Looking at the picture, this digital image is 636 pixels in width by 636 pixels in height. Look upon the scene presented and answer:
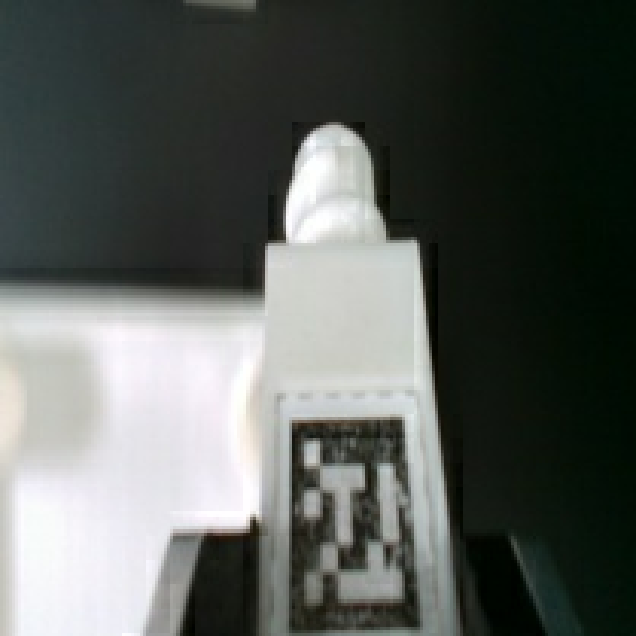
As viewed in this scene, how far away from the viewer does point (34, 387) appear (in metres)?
0.20

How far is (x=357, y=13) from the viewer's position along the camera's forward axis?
0.21 meters

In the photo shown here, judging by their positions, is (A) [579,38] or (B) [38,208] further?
(A) [579,38]

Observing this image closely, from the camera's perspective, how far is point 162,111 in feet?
0.66

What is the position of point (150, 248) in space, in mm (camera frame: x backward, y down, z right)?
(-202, -16, -70)

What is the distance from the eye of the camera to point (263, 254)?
8.14 inches

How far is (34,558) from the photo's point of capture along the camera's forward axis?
0.644 feet

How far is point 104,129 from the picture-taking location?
0.20 meters

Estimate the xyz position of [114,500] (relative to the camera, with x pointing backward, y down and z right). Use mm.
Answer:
(-200, 42, -84)

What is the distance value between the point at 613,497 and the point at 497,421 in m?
0.06

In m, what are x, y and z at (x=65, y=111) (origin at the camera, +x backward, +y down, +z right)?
(-0.198, -0.048, -0.103)

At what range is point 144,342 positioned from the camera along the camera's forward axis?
7.92 inches

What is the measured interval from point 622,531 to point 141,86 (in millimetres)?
243

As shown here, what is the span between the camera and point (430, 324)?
0.22 m

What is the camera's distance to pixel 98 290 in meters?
0.20

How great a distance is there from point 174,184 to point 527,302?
0.16m

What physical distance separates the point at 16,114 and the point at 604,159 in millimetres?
257

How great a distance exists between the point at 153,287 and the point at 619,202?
21.2cm

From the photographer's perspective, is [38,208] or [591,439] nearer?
[38,208]

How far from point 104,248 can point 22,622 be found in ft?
0.30
